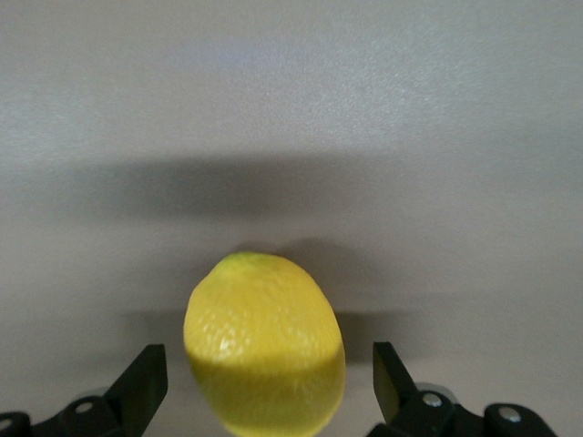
<question>Let me know the depth of the yellow lemon at <264, 344>. [cm] Tell me briefly.</question>
<answer>It's roughly 13.1cm from the lens.</answer>
<question>You're looking through the wrist camera. How would you move to aim straight at the yellow lemon at <264, 344> in cm? Tell me briefly.</question>
<answer>Shift it 0.0cm left and 1.7cm up.</answer>
